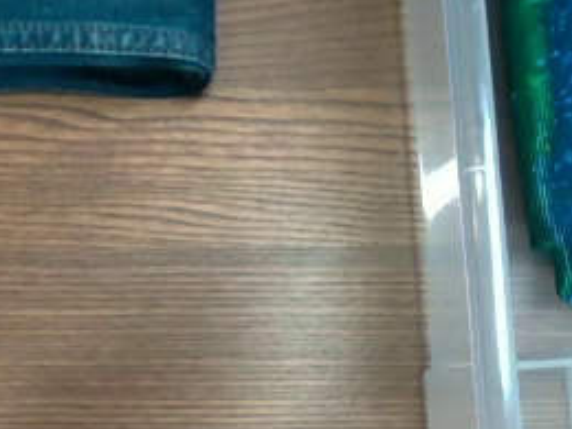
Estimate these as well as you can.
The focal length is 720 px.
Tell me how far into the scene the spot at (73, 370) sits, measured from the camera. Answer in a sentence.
The depth at the spot at (73, 370) is 12.0 inches.
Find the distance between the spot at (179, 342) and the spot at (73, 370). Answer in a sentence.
The distance separating the spot at (179, 342) and the spot at (73, 370) is roughly 1.8 inches.
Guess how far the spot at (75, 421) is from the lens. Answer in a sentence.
Seen from the camera, the spot at (75, 421) lies at a depth of 11.9 inches.
